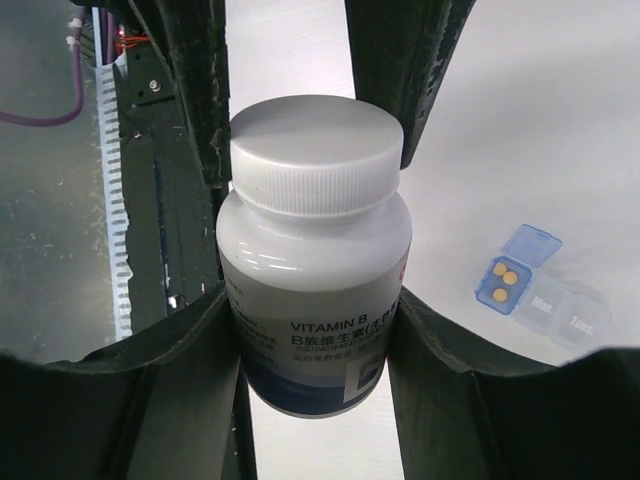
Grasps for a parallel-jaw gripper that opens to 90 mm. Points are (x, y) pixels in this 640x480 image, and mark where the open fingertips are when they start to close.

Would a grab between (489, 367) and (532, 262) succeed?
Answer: No

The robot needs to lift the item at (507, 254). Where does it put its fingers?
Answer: [[520, 337], [562, 235]]

